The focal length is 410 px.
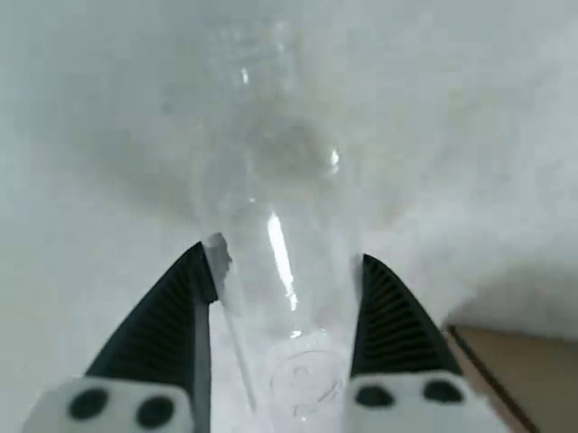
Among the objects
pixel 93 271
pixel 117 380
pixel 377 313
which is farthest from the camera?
pixel 93 271

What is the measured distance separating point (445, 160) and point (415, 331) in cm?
6.4

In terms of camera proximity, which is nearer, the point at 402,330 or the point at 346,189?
the point at 402,330

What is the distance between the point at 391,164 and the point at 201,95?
0.065 meters

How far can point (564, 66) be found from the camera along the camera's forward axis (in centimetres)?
13.1

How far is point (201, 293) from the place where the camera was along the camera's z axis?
0.118 metres

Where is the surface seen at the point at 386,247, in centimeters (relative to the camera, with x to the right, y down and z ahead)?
(3.2, 1.1, 14.5)

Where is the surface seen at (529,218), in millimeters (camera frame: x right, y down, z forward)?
(85, 1, 150)

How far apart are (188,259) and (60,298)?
57 millimetres

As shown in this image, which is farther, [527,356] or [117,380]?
[527,356]

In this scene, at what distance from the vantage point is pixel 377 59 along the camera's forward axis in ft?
0.402

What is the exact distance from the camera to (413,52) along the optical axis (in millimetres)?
123

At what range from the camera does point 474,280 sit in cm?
15.6

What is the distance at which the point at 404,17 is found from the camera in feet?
0.392

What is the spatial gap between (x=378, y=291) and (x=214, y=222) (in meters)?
0.059

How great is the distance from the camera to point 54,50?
0.119 m

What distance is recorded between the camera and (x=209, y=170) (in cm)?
13.5
